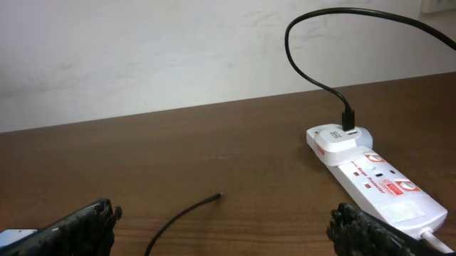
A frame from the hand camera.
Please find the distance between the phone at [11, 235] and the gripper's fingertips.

42.1 cm

